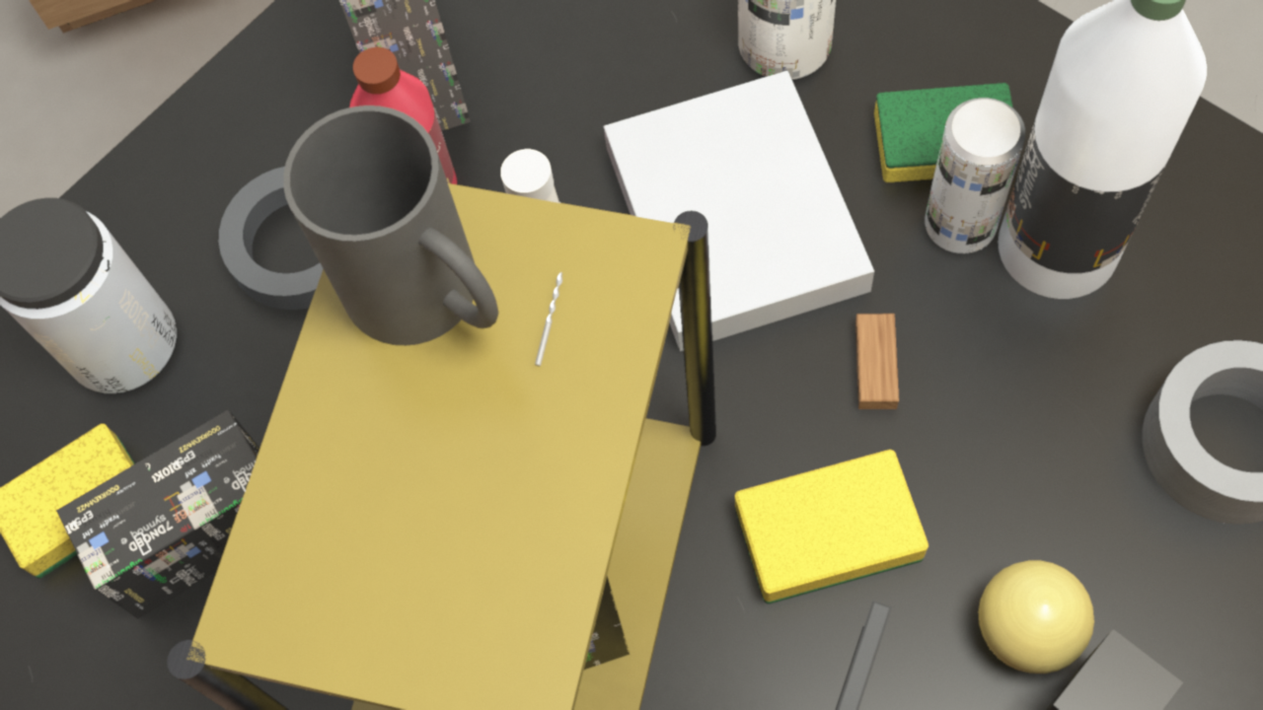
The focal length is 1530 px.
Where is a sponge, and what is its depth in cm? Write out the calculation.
Pixel: (830, 527)
Opposite edges: (748, 549), (912, 503)
Apparent span = sqrt((912 - 748)^2 + (549 - 503)^2) = 170 px
True span: about 11.5 cm
Depth = focal length * true span / apparent span = 1530 * 11.5 / 170 = 103.5 cm
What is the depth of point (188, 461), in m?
1.025
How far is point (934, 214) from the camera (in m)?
1.112
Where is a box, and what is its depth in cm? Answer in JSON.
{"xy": [746, 200], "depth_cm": 113.1}
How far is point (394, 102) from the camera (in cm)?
106.2
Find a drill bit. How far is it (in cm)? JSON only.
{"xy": [548, 323], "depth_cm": 79.3}
